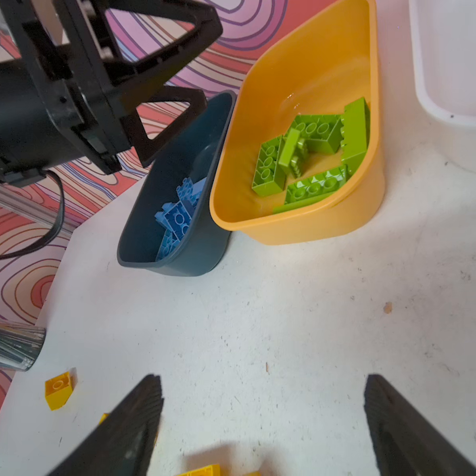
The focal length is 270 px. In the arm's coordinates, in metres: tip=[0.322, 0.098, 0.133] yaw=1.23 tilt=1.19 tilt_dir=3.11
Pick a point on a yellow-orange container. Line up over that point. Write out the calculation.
Yellow-orange container: pixel (318, 70)
Where the gripper would land: (366, 410)
Gap right in the picture ≈ 0.030 m (measured parallel to the ground, though from here the point appears left of the landing spot)
Gap up in the picture ≈ 0.341 m
Picture right, in the arm's axes = (cos(yaw), sin(yaw)) = (cos(1.23), sin(1.23)) = (0.334, 0.942)
Picture up, in the arm's axes = (-sin(yaw), cos(yaw)) = (-0.942, 0.334)
Move = gap right × picture right + gap up × picture up = 0.030 × (0.334, 0.942) + 0.341 × (-0.942, 0.334) = (-0.311, 0.142) m
New position = tip + move = (0.322, 0.098) + (-0.311, 0.142) = (0.011, 0.240) m
Distance to move = √((-0.311)² + 0.142²) = 0.342 m
Lined up before moving (within 0.02 m)? 0.342 ≥ 0.02, so no
